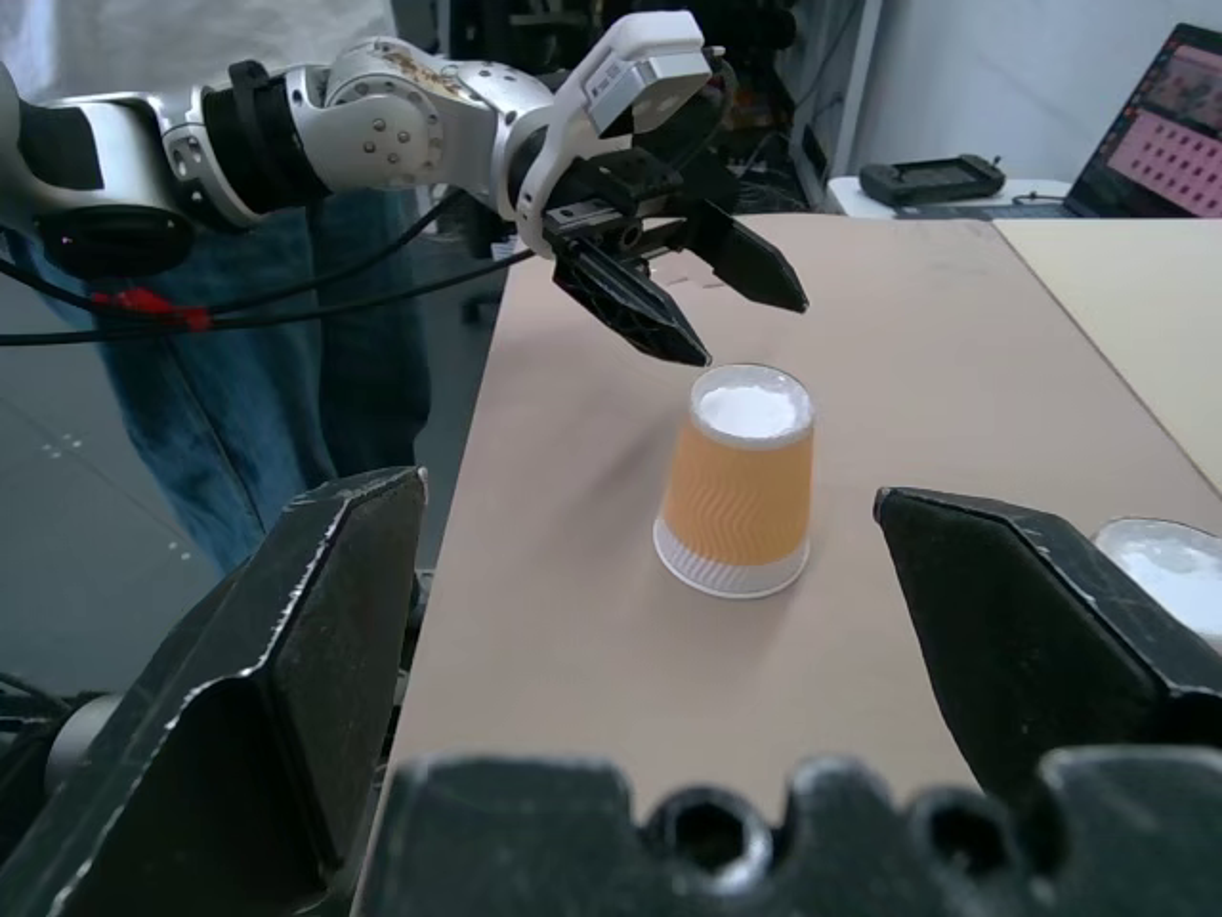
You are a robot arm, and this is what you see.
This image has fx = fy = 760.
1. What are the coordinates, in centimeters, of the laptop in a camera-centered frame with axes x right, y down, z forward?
(65.3, -34.5, 88.3)
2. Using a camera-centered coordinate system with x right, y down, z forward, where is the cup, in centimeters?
(5.5, 3.1, 31.6)
